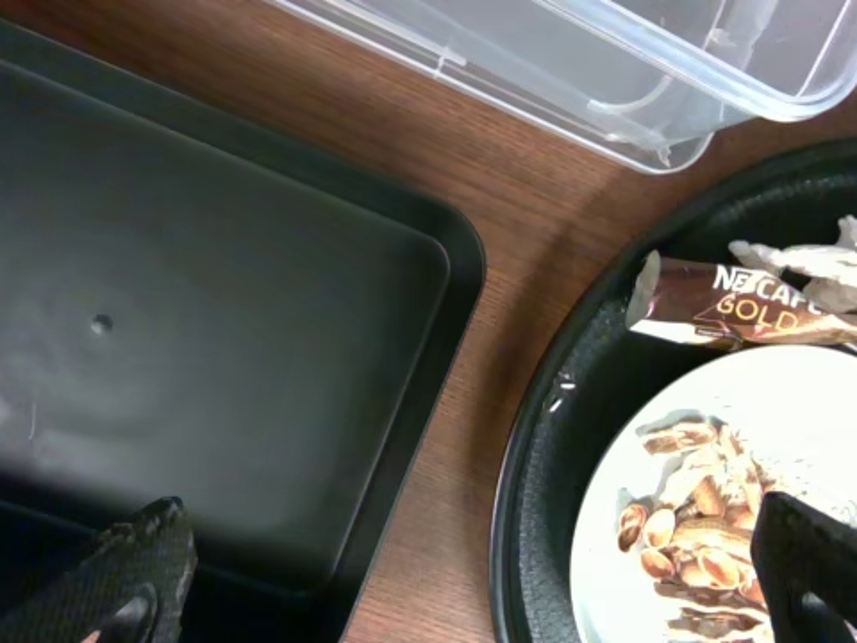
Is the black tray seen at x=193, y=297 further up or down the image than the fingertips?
up

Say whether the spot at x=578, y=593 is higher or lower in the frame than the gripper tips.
lower

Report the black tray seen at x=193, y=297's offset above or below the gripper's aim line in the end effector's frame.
down: 2.4cm

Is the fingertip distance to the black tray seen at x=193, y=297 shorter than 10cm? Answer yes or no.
no

